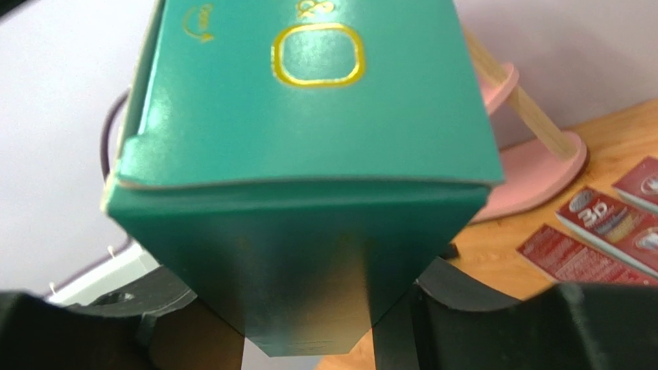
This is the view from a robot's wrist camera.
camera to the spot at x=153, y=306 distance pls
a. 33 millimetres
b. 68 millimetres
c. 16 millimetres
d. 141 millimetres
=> b
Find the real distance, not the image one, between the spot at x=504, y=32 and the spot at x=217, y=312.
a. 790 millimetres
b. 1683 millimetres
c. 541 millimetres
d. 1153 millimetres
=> a
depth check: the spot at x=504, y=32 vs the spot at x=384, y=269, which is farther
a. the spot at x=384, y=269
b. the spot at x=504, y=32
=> b
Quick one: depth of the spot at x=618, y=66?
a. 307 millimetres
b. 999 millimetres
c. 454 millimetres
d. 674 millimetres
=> d
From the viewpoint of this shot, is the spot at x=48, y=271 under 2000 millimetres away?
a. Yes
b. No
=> a
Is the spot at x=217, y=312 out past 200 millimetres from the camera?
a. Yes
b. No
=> b
